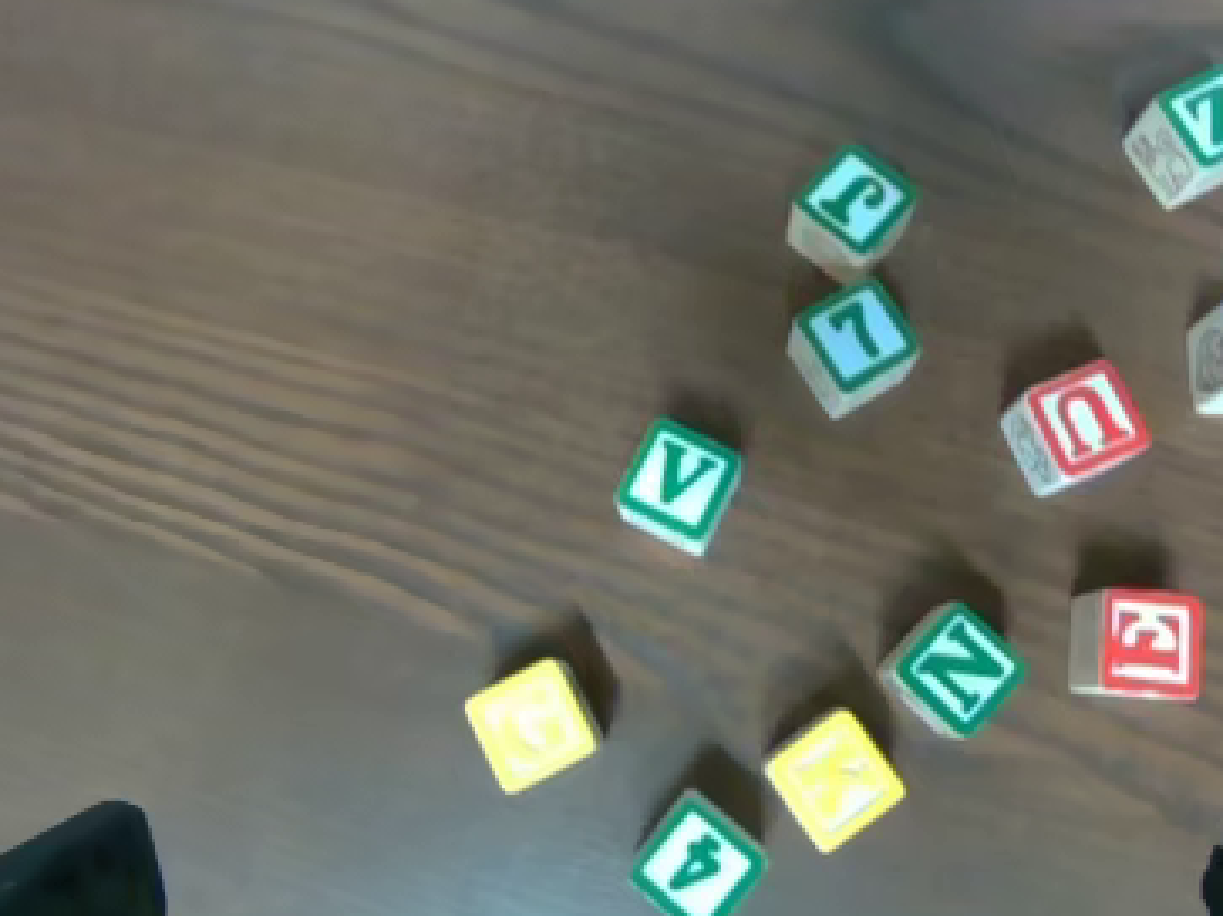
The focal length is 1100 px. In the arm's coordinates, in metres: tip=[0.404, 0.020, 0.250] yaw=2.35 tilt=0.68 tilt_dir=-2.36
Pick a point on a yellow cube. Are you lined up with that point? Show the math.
Yellow cube: at (837, 779)
Going straight down, the gripper lands at: (672, 772)
Gap right in the image ~ 0.047 m
Gap up in the image ~ 0.000 m
Image right, in the arm's axes = (cos(yaw), sin(yaw)) = (cos(2.35), sin(2.35)) = (-0.703, 0.711)
Image up, in the arm's axes = (-sin(yaw), cos(yaw)) = (-0.711, -0.703)
Move = gap right * image right + gap up * image up = 0.047 * (-0.703, 0.711) + 0.000 * (-0.711, -0.703) = (-0.033, 0.033) m
New position = tip + move = (0.404, 0.020) + (-0.033, 0.033) = (0.371, 0.053) m
Length of the move = sqrt((-0.033)**2 + 0.033**2) = 0.047 m
Lined up (within 0.02 m)? 0.047 >= 0.02, so no
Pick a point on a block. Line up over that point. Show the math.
Block: at (1201, 129)
Going straight down, the gripper lands at: (672, 772)
Gap right in the image ~ 0.170 m
Gap up in the image ~ 0.205 m
Image right, in the arm's axes = (cos(yaw), sin(yaw)) = (cos(2.35), sin(2.35)) = (-0.703, 0.711)
Image up, in the arm's axes = (-sin(yaw), cos(yaw)) = (-0.711, -0.703)
Move = gap right * image right + gap up * image up = 0.170 * (-0.703, 0.711) + 0.205 * (-0.711, -0.703) = (-0.265, -0.023) m
New position = tip + move = (0.404, 0.020) + (-0.265, -0.023) = (0.139, -0.003) m
Length of the move = sqrt((-0.265)**2 + (-0.023)**2) = 0.266 m
Already lined up (within 0.02 m)? 0.266 >= 0.02, so no
